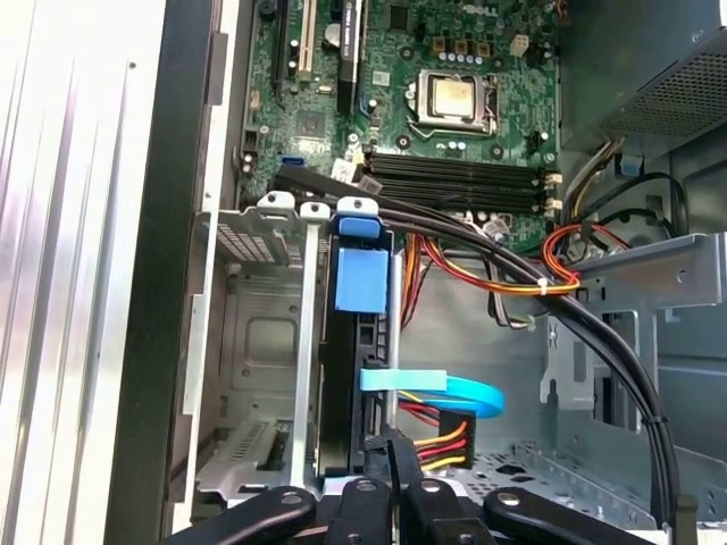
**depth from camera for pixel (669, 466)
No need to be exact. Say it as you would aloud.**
Two hundred six millimetres

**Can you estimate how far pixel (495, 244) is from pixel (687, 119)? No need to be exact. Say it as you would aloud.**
One hundred seventy-six millimetres

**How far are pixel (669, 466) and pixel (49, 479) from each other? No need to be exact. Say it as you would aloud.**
Three hundred seventy-eight millimetres

